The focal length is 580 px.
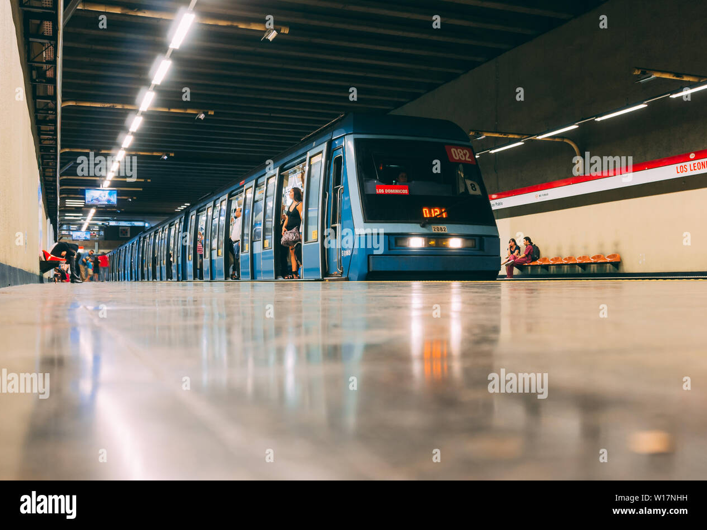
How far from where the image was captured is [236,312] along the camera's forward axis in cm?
209

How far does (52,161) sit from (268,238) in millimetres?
12305

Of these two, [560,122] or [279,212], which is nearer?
[279,212]

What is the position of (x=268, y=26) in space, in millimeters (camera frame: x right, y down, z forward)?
(-1839, -5177, 12626)

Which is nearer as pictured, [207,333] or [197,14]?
[207,333]

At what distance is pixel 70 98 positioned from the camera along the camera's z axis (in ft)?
57.1

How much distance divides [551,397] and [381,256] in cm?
725

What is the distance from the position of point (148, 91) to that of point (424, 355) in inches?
678

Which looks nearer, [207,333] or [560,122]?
[207,333]

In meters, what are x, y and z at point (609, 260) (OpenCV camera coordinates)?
(6.40, -0.11, 14.53)

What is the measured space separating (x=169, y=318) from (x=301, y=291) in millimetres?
2804

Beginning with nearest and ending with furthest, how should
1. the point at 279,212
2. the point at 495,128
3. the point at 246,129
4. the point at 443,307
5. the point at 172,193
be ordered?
the point at 443,307
the point at 279,212
the point at 495,128
the point at 246,129
the point at 172,193

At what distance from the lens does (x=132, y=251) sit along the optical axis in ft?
98.7

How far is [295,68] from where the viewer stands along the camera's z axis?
15134 mm

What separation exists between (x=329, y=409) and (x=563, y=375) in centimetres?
33

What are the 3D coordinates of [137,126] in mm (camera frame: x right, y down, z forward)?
(-7234, -4630, 19410)

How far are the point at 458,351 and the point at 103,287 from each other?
747 centimetres

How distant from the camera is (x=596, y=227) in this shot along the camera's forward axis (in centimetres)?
1522

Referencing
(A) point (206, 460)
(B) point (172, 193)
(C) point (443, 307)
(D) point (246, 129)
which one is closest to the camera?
(A) point (206, 460)

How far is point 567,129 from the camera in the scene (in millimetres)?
13162

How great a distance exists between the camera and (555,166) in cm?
1584

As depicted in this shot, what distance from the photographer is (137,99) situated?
56.8 ft

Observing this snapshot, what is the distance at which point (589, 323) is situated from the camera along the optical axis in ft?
4.76
